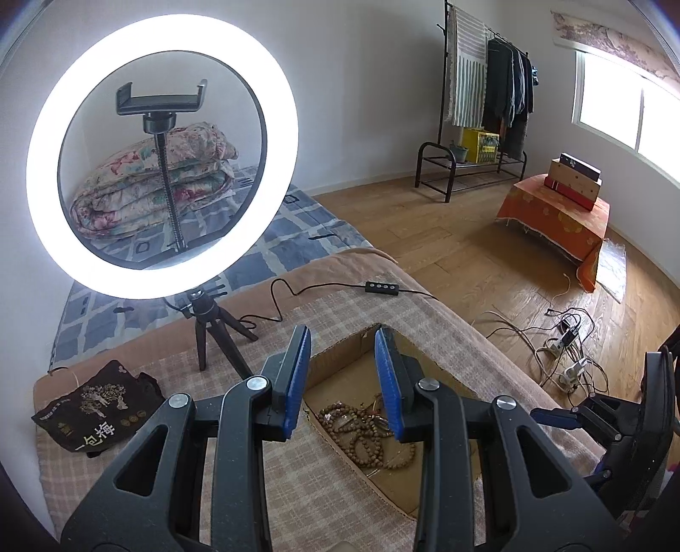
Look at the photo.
Between the spot at pixel x=259, y=175 and the spot at pixel x=343, y=322, the one closer to the camera is the spot at pixel x=259, y=175.
The camera is separated from the spot at pixel x=313, y=469 by 26.7 centimeters.
Taking depth into account, the spot at pixel x=357, y=128 and the spot at pixel x=393, y=159 are 43.9 centimeters apart.
The photo places the spot at pixel x=393, y=159 at a depth of 194.7 centimeters.
The distance of the spot at pixel x=259, y=175 from the spot at pixel x=313, y=469 is about 35.8 centimeters.
